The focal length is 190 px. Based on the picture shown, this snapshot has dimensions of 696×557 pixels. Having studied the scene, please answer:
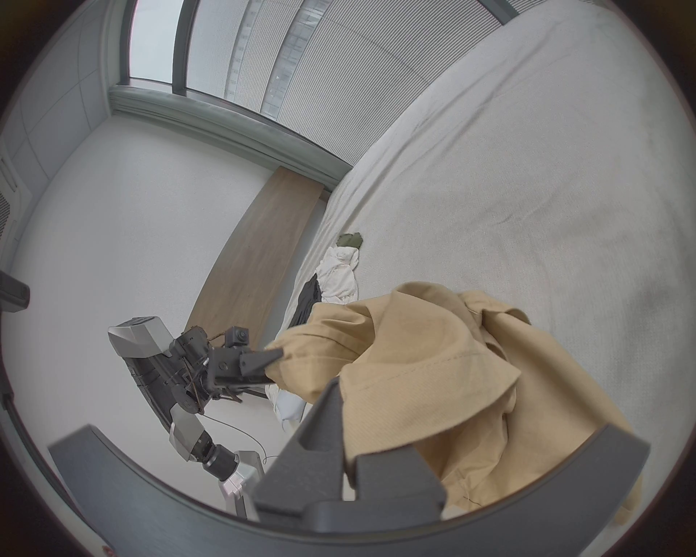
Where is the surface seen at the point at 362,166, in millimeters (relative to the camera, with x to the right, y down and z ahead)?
(84, -613, 927)

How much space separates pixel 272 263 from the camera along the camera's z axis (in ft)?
3.43

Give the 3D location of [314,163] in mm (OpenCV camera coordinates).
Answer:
(-227, -813, 1180)

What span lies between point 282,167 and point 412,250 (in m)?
1.37

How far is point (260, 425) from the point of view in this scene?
847 mm

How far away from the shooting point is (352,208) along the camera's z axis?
28.39 inches

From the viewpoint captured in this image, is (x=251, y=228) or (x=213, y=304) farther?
(x=251, y=228)

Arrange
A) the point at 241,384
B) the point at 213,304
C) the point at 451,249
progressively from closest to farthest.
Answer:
1. the point at 241,384
2. the point at 451,249
3. the point at 213,304

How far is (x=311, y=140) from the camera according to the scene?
1.16 meters

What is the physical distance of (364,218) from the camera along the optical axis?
0.57m

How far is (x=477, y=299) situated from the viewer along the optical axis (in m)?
0.15

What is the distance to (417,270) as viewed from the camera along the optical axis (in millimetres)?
286

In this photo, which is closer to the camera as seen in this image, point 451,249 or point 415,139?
point 451,249

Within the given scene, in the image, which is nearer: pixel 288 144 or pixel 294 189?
pixel 288 144

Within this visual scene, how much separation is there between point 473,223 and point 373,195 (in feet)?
1.38

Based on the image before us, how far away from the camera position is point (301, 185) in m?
1.28

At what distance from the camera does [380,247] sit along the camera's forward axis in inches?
16.45

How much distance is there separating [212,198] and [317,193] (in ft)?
2.41

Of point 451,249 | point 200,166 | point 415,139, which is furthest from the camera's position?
point 200,166

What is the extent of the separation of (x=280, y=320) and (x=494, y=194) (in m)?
1.03

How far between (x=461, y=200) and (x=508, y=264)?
0.14m

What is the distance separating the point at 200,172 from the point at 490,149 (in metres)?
1.58

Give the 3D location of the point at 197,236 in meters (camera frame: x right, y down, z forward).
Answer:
(-0.886, -0.251, 0.916)
